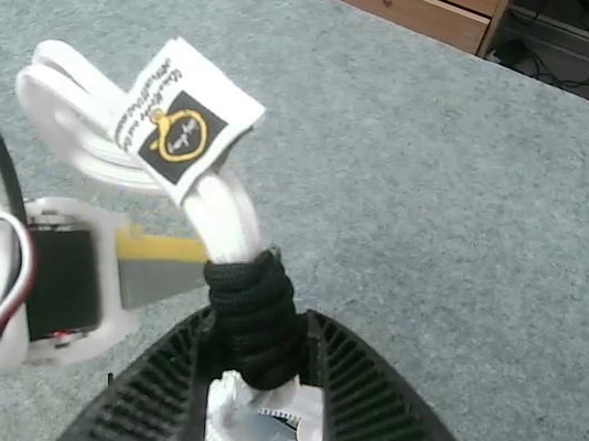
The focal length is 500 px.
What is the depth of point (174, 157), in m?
0.12
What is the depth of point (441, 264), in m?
0.38
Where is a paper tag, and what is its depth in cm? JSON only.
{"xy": [185, 114], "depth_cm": 11.4}
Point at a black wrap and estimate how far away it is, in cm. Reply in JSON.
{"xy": [259, 332], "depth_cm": 12.0}
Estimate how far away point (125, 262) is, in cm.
16.0
